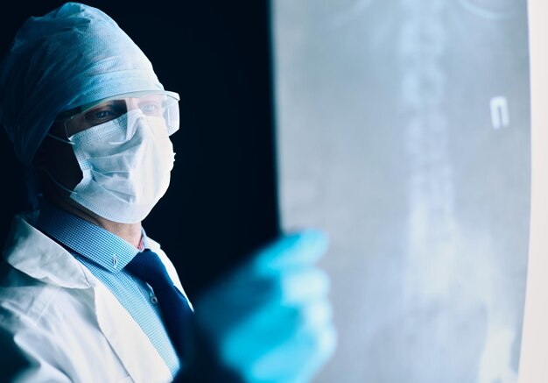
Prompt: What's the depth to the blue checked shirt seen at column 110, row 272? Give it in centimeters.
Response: Depth: 106.9 cm.

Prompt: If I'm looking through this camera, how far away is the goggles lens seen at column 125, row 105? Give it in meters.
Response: 1.089 m.

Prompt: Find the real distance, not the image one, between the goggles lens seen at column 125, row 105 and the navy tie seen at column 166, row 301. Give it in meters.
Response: Roughly 0.241 m in a straight line.

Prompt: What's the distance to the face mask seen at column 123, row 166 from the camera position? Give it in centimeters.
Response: It's roughly 107.7 cm from the lens.

